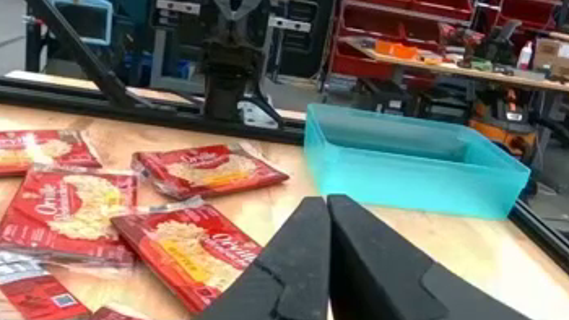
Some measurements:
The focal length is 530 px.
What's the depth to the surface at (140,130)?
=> 70.7 centimeters
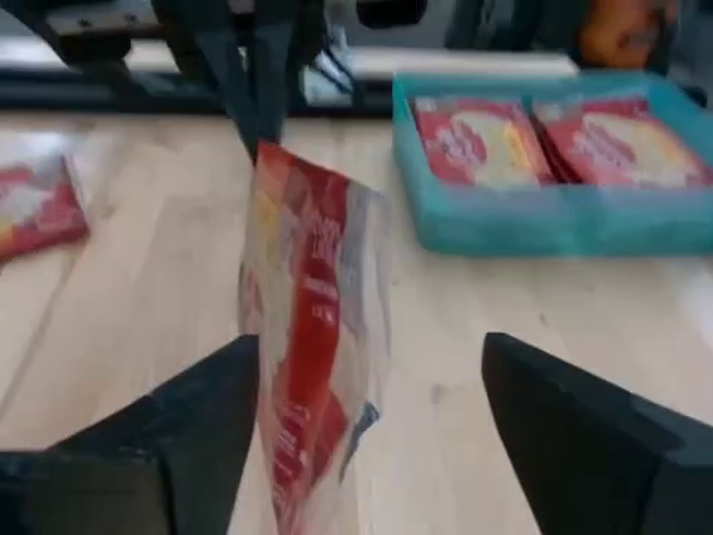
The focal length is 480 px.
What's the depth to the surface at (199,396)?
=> 7.2 centimeters
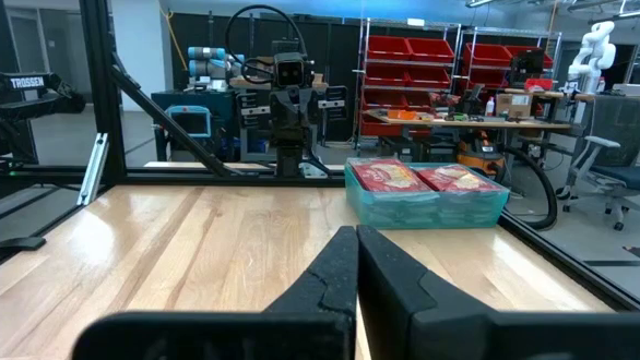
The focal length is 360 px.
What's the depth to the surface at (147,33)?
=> 445.6 centimeters
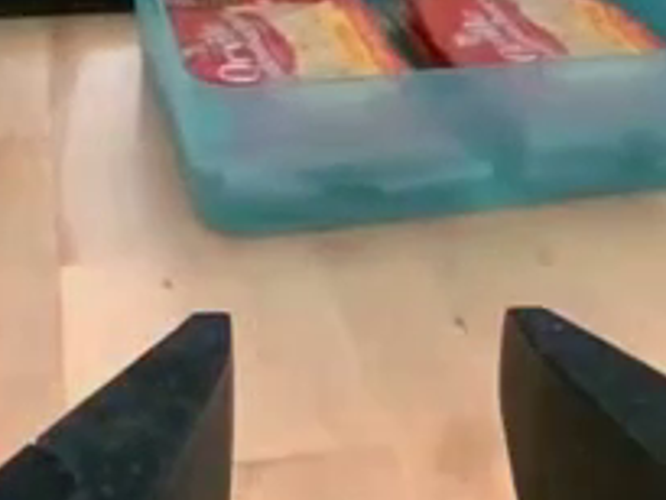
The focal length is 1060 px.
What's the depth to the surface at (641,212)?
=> 42.4 centimeters
